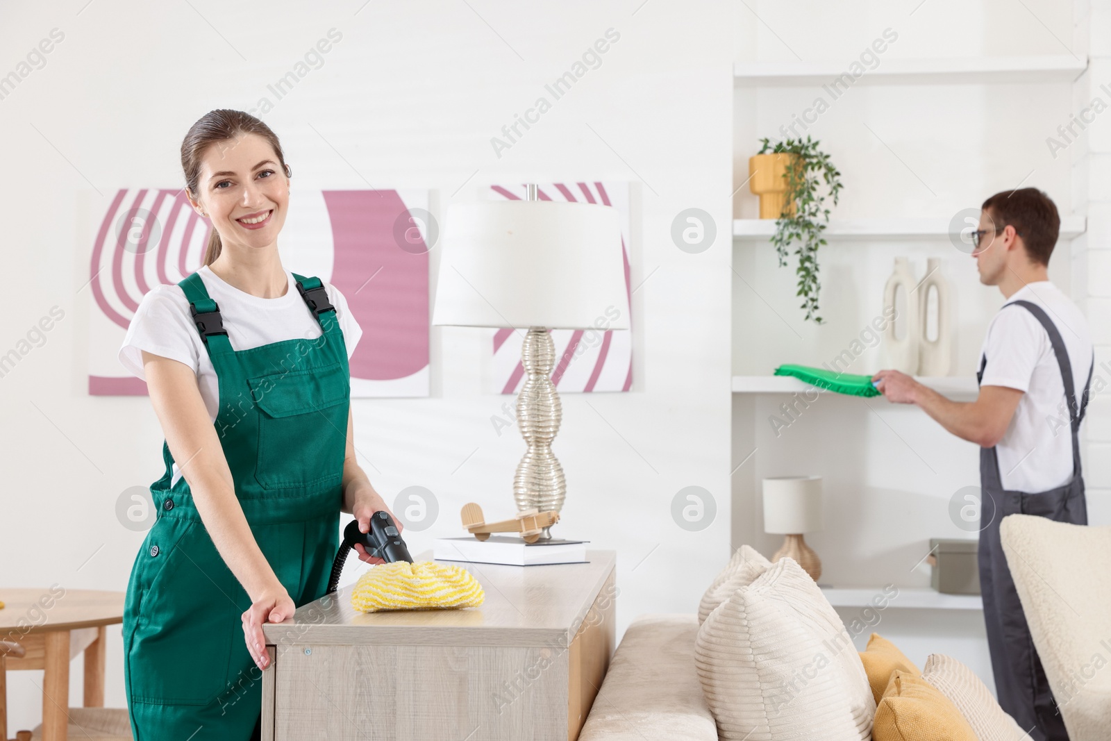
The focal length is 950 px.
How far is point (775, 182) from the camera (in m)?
3.23
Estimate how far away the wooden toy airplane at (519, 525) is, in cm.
180.1
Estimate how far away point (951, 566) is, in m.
3.19
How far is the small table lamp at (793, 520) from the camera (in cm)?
312.9
